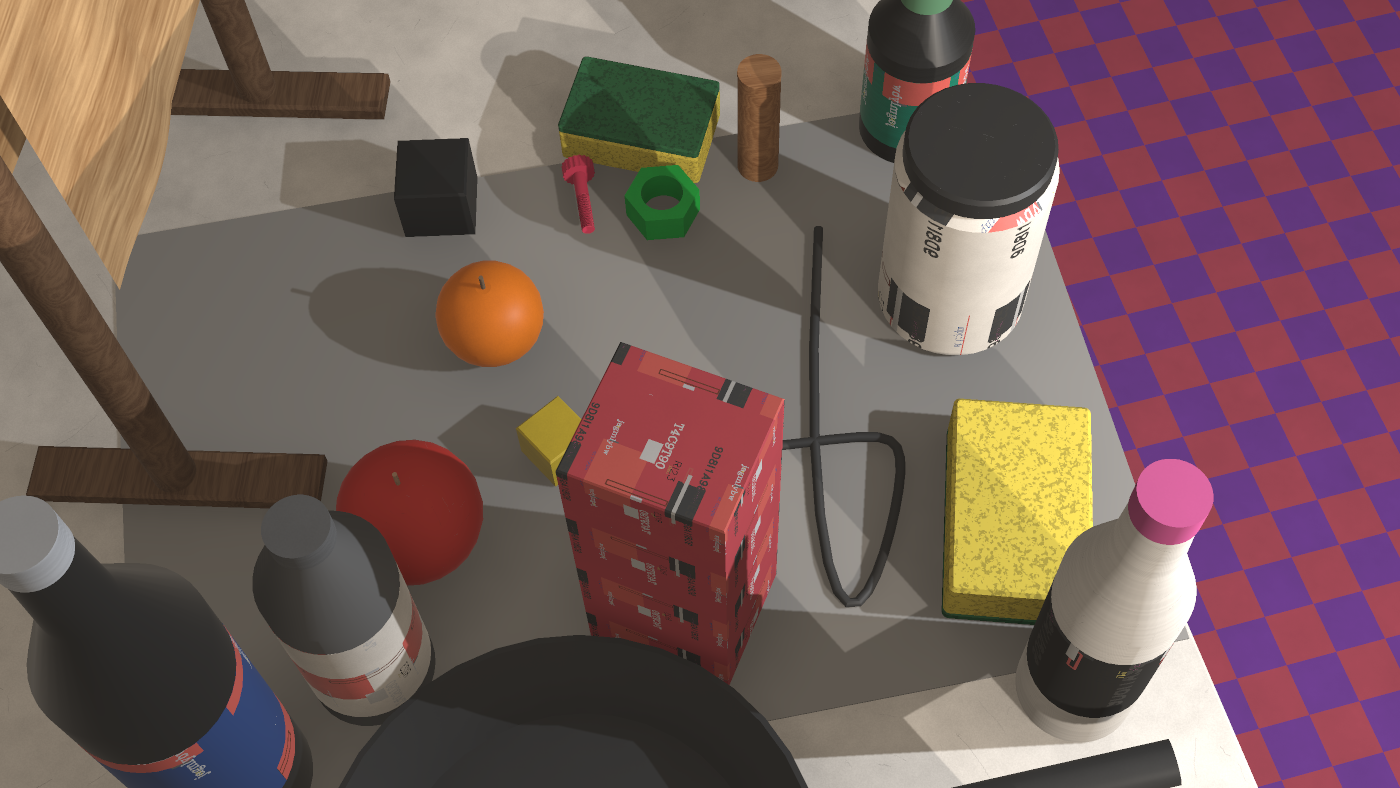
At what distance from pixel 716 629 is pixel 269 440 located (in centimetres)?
30.0

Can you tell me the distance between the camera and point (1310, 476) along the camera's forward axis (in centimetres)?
167.7

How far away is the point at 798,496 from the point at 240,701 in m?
0.33

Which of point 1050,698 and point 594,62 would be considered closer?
point 1050,698

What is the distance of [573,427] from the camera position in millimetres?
918

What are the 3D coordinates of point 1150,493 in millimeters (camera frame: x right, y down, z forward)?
(178, 39, 671)

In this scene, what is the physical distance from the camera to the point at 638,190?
39.50 inches

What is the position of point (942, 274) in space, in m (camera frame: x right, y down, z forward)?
(0.127, -0.063, 0.894)

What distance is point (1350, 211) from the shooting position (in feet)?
5.99

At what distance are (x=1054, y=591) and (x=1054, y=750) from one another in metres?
0.13

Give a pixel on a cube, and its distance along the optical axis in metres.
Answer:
(436, 187), 0.981 metres

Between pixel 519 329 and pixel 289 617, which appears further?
pixel 519 329

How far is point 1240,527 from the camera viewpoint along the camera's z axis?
5.421 ft

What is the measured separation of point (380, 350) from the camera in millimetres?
978

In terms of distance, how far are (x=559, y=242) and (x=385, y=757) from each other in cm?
33.2

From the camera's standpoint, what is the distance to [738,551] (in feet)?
2.48

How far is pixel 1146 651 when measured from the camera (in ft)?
2.44

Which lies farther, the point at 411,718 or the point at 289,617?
the point at 411,718
